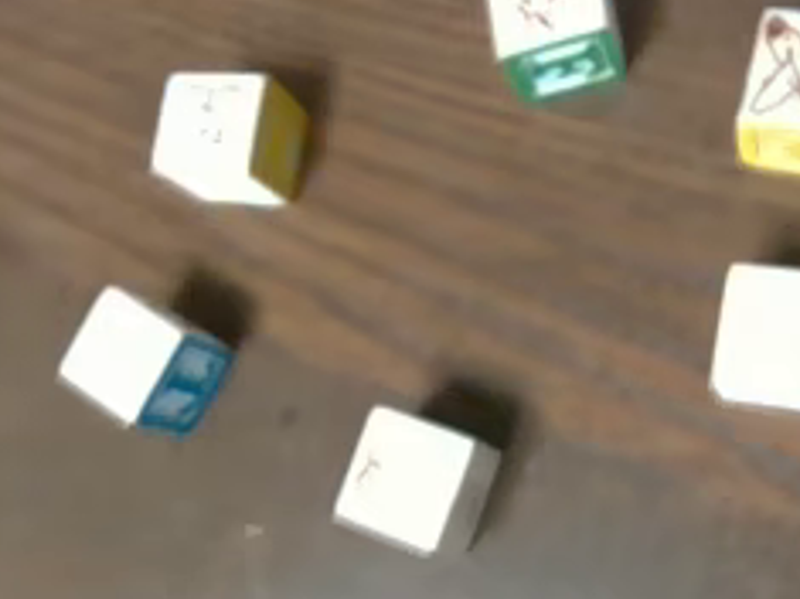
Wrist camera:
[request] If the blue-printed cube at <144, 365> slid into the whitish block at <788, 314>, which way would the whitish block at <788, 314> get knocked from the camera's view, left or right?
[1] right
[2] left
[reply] [1]
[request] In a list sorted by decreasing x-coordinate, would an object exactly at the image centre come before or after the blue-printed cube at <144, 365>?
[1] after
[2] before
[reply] [2]
